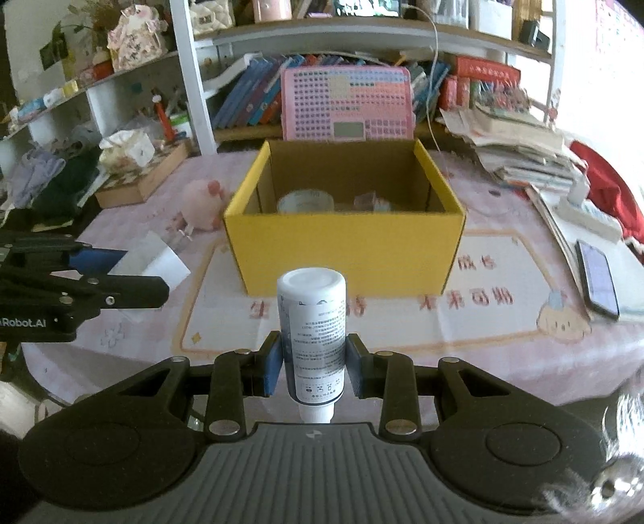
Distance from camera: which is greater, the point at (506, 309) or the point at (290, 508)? the point at (506, 309)
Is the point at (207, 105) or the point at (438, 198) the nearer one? the point at (438, 198)
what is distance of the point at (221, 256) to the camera 42.9 cm
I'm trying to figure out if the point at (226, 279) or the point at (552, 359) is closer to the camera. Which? the point at (552, 359)
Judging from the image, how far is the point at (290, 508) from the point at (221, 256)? 41.7 cm
